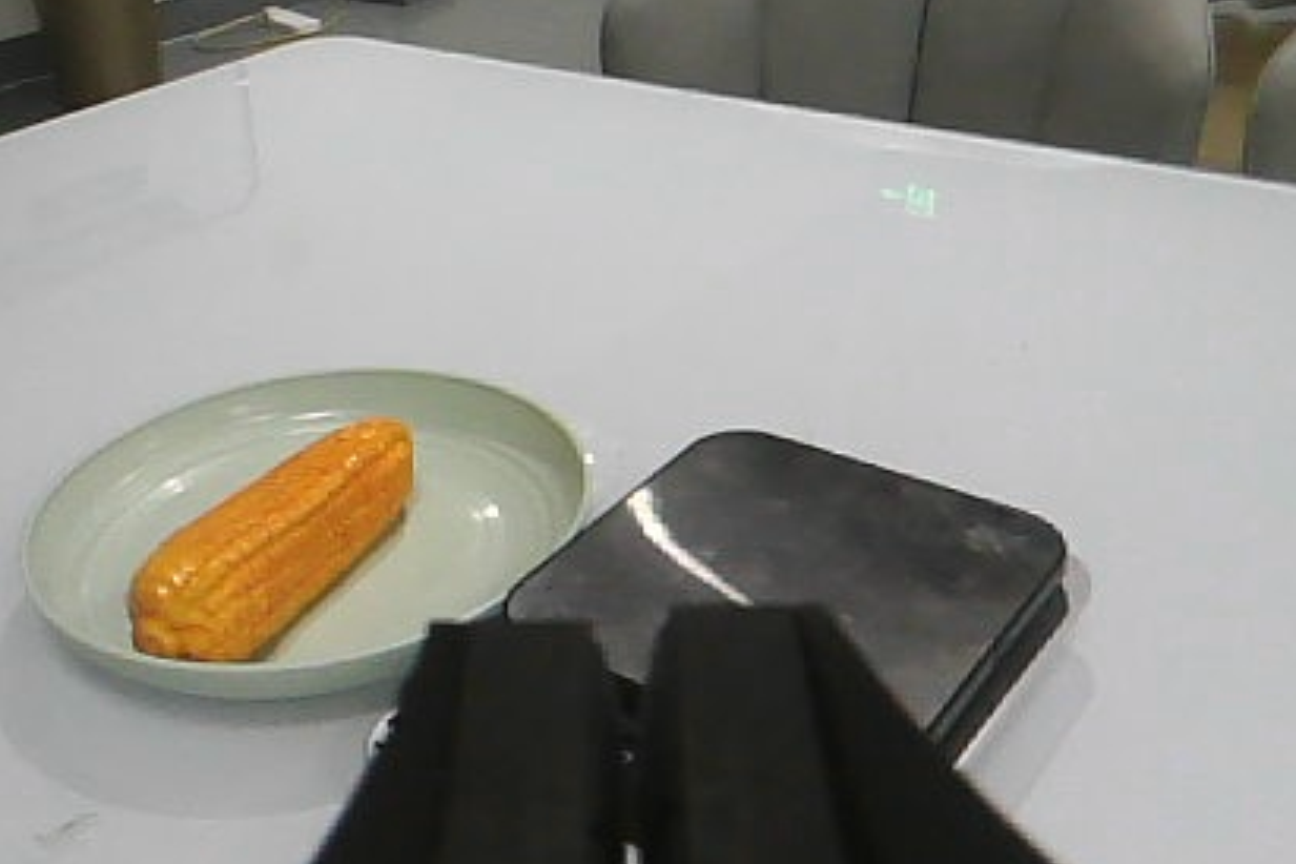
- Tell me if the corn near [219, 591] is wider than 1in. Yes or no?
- yes
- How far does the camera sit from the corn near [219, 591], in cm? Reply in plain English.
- The camera is separated from the corn near [219, 591] by 48.2cm.
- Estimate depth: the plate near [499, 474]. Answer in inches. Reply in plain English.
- The z-distance from the camera to the plate near [499, 474] is 23.5in.
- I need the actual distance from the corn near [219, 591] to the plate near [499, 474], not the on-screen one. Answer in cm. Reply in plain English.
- The actual distance between the corn near [219, 591] and the plate near [499, 474] is close to 14.1cm.
